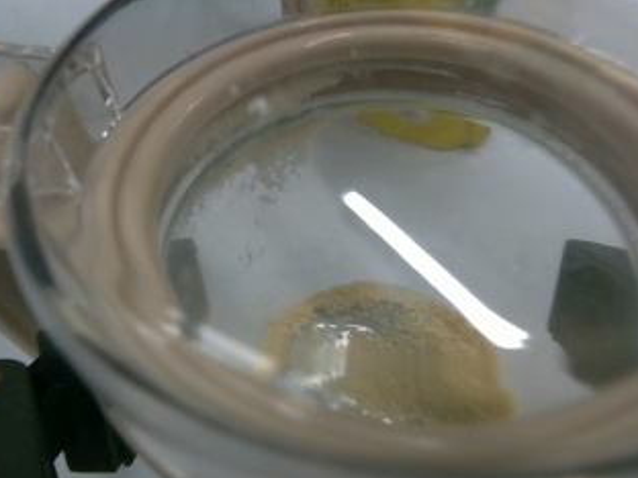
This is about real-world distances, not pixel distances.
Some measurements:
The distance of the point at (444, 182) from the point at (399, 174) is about 19 mm.
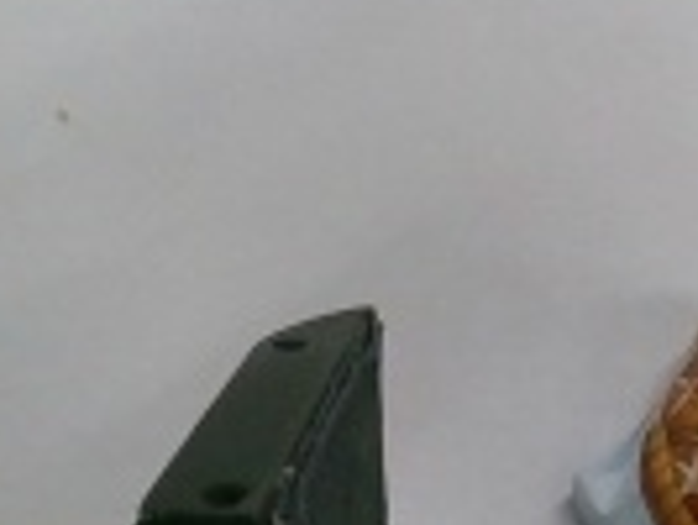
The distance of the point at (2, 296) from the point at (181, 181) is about 38 mm.
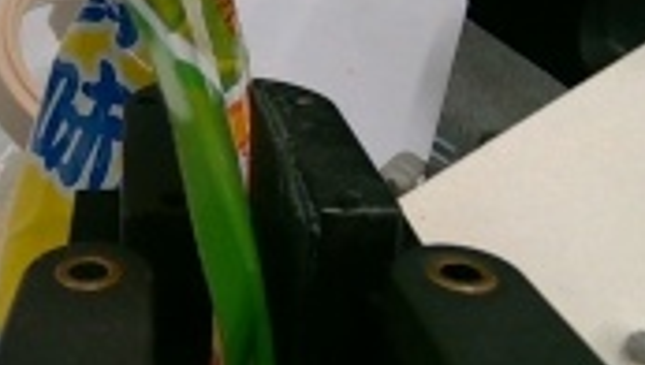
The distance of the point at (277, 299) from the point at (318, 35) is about 380 mm.
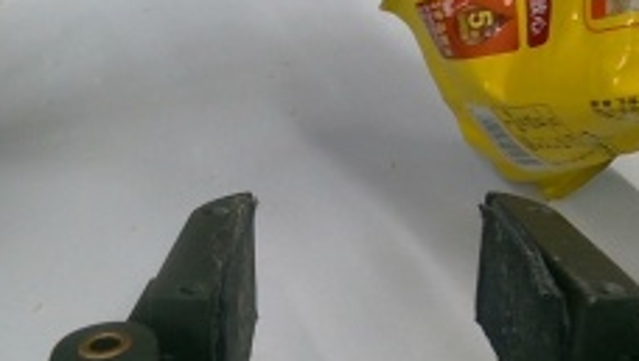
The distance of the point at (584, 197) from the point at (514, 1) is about 92 mm.
